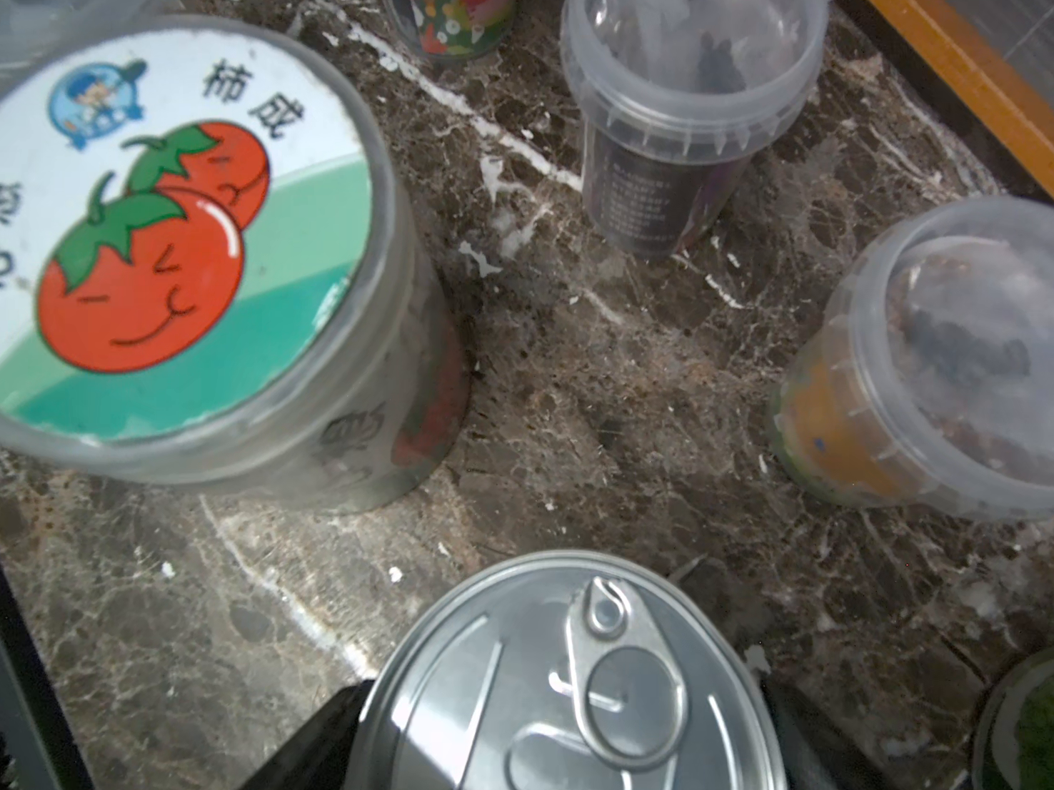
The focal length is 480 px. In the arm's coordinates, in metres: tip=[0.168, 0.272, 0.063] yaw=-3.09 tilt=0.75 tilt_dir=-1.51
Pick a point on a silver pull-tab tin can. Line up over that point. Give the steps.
Silver pull-tab tin can: at (564, 701)
Spot straight below the gripper: (564, 703)
Offset right in the image ≈ 0.000 m
Offset up in the image ≈ 0.005 m
Image right, in the arm's axes = (cos(yaw), sin(yaw)) = (cos(-3.09), sin(-3.09)) = (-0.999, -0.052)
Image up, in the arm's axes = (-sin(yaw), cos(yaw)) = (0.052, -0.999)
Move = offset right · image right + offset up · image up = 0.000 · (-0.999, -0.052) + 0.005 · (0.052, -0.999) = (0.000, -0.005) m
Target = tip + move = (0.168, 0.272) + (0.000, -0.005) = (0.168, 0.267) m
Distance to move = √(0.000² + (-0.005)²) = 0.005 m
Lined up to begin with (within 0.02 m)? 0.005 < 0.02, so yes
